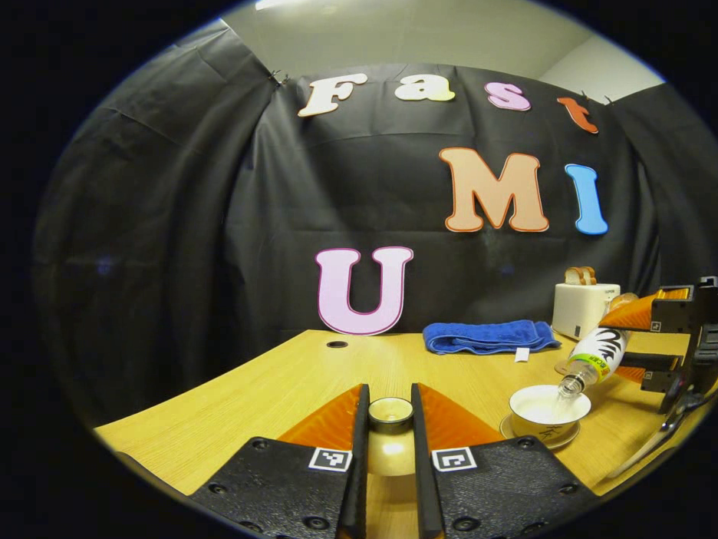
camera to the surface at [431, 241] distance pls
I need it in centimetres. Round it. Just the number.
69

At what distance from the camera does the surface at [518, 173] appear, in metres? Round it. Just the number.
0.59

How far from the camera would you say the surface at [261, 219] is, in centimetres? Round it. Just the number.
76

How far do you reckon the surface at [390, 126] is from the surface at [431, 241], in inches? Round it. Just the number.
19

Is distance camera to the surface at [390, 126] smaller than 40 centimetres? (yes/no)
no

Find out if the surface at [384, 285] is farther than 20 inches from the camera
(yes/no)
yes

